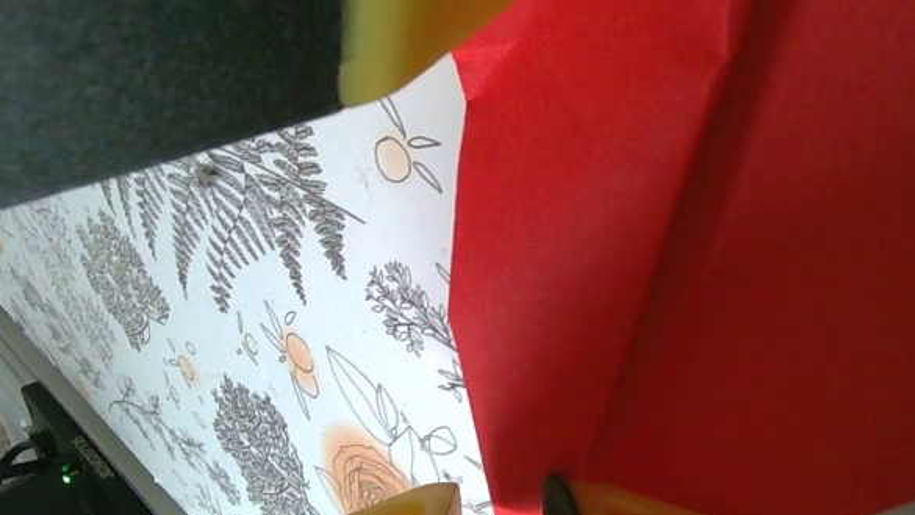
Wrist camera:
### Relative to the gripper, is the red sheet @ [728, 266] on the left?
nope

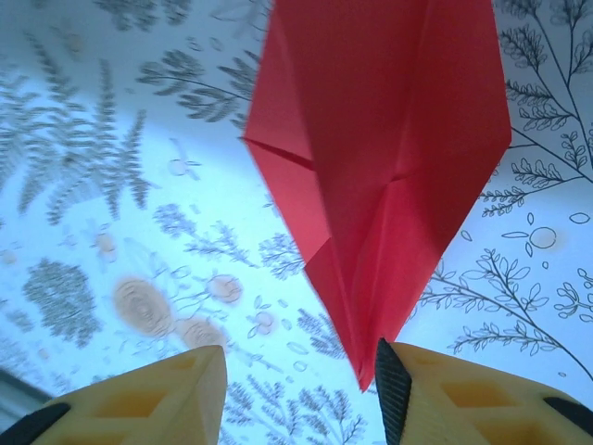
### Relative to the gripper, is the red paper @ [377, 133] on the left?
nope

